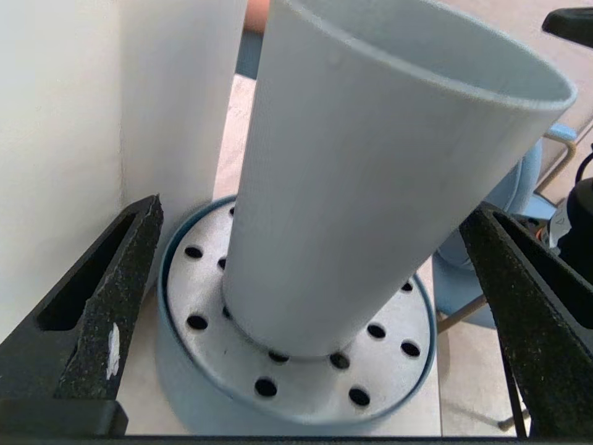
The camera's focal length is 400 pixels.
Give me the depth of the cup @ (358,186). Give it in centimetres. 9.9
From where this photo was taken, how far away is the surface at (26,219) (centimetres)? 10.7
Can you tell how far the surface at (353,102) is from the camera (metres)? 0.087
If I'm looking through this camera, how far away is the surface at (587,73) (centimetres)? 92.6
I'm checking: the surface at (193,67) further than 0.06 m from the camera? yes
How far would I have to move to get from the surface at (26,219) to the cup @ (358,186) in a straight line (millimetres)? 91
